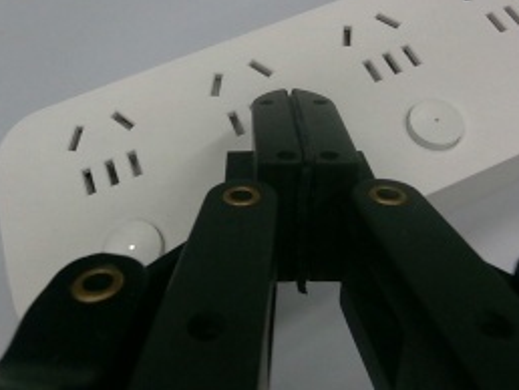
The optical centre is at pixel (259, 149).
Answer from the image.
Output the position of the round button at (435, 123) relative to the camera: x, y, z in mm, axes x right, y down, z forward.
[47, -7, 117]

Where in 3D space is the white power strip, relative to the camera? Use the camera axes x right, y down, z forward and give the answer in mm.
[65, -25, 126]

